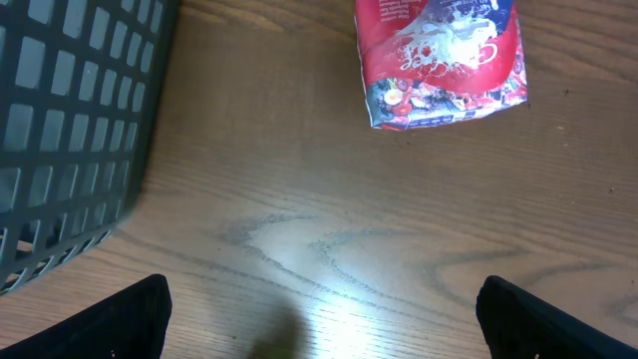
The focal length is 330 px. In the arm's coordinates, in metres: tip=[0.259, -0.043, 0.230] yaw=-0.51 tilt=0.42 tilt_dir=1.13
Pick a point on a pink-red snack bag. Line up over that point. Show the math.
Pink-red snack bag: pixel (442, 45)
Where the gripper would land: (327, 204)
Offset right in the picture ≈ 0.093 m
Offset up in the picture ≈ 0.138 m
Picture right, in the arm's axes = (cos(yaw), sin(yaw)) = (cos(-0.51), sin(-0.51)) = (0.873, -0.488)
Picture up, in the arm's axes = (-sin(yaw), cos(yaw)) = (0.488, 0.873)
Move = offset right × picture right + offset up × picture up = 0.093 × (0.873, -0.488) + 0.138 × (0.488, 0.873) = (0.149, 0.075) m
Goal = tip + move = (0.259, -0.043) + (0.149, 0.075) = (0.408, 0.032) m
Length of the move = √(0.149² + 0.075²) = 0.167 m
Lined up already (within 0.02 m)? 0.167 ≥ 0.02, so no
